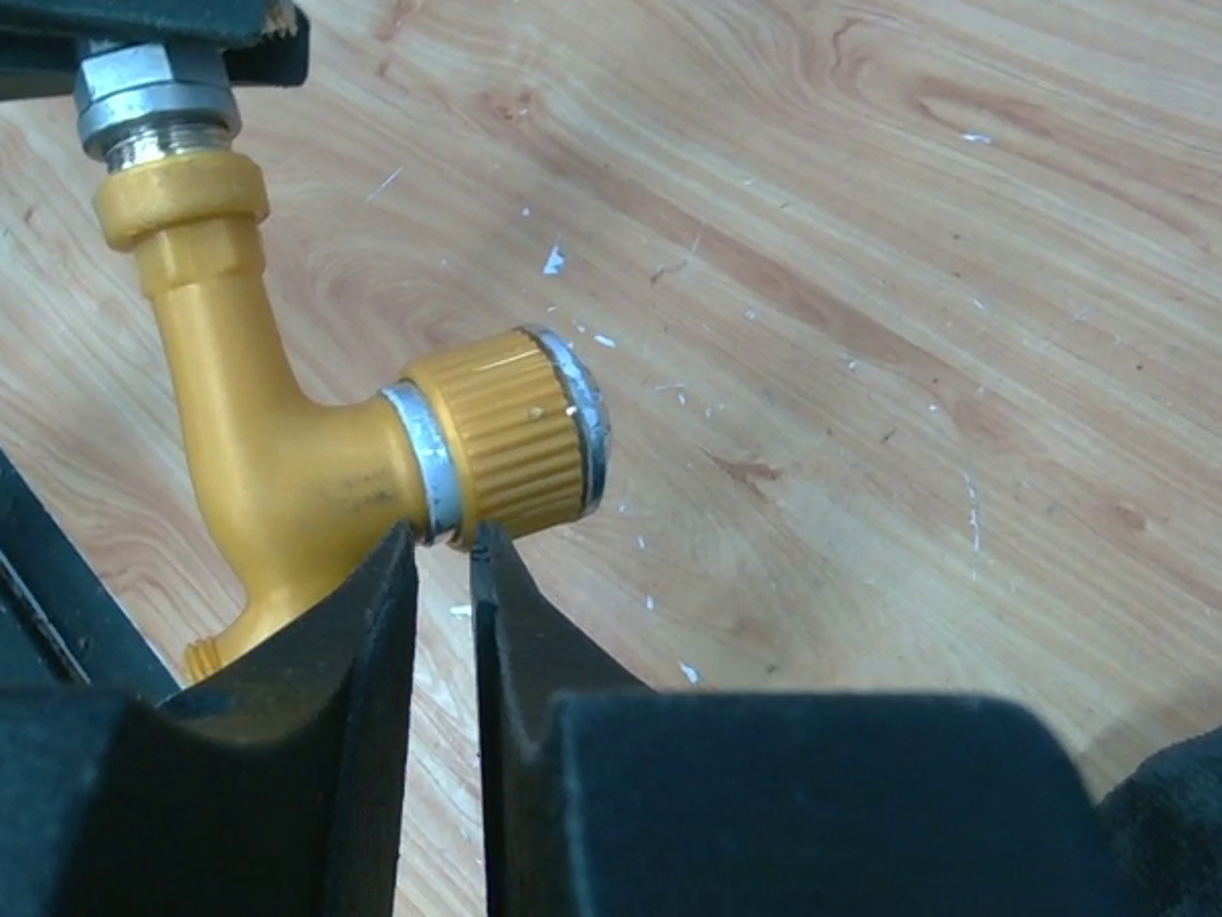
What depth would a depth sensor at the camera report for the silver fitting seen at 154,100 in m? 0.13 meters.
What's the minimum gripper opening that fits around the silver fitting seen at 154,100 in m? 0.02 meters.
